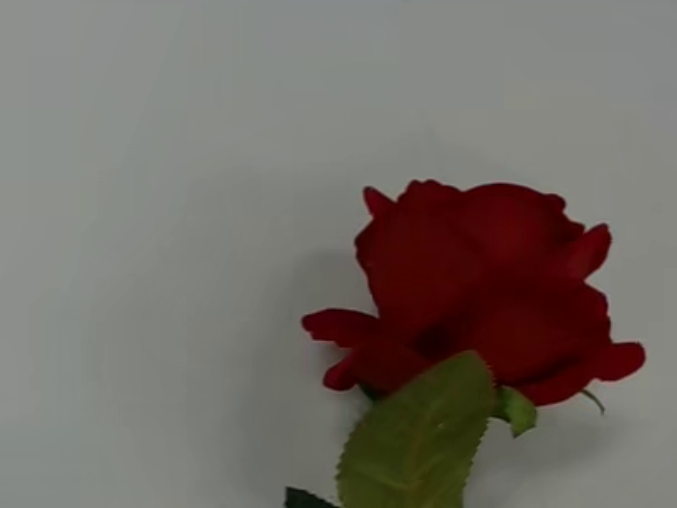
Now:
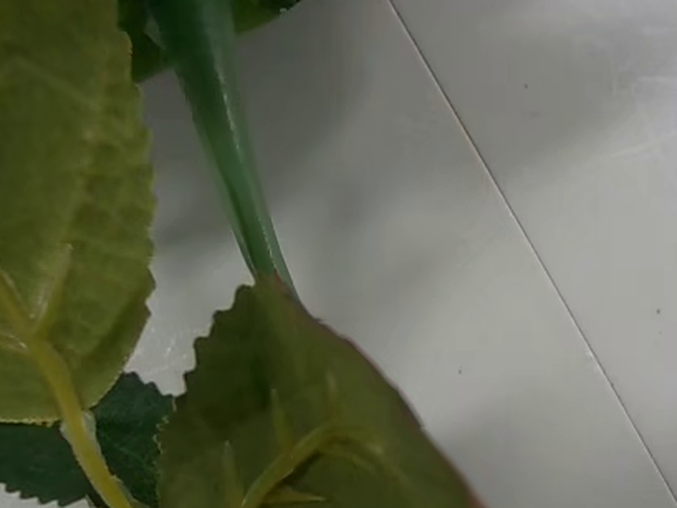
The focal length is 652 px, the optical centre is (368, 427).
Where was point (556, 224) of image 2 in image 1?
[555, 498]
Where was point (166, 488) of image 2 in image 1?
out of view
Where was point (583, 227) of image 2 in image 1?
[566, 503]
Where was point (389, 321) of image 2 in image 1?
out of view
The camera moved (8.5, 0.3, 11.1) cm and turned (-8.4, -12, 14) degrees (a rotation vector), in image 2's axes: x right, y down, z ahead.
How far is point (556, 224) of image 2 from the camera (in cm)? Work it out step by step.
In image 1: (555, 498)
Lens distortion: small
Corrected for the turn = (555, 498) rotated by (8.4, 12, -14) degrees = (715, 335)
Parallax in x = 715 - 556 = 159 px
Pixels from centre = 715 - 368 = 347 px
Depth = (focal length · move right - pixels from centre · move ahead) / parallax = (652 · 8.5 - 347 · 11.1) / 159 = (5542 - 3851.7) / 159 = 1690.3 / 159 = 10.6 cm
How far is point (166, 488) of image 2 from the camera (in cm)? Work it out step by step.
In image 1: out of view, so can't triangulate
Depth ≈ 7.2 cm
